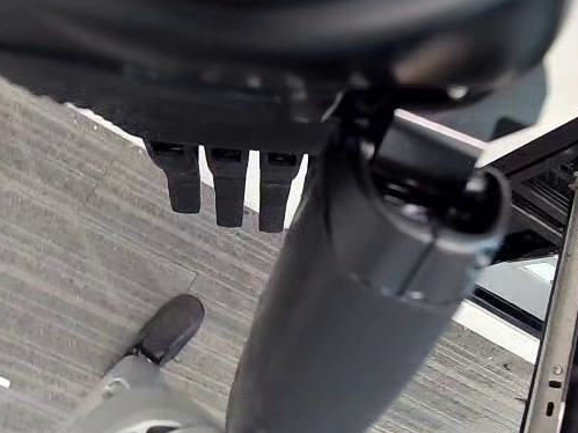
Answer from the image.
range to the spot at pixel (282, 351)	6.6 cm.
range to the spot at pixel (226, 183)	13.8 cm.
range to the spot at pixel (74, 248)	57.0 cm.
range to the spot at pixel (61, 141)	59.6 cm.
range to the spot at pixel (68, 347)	54.0 cm.
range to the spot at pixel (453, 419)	67.6 cm.
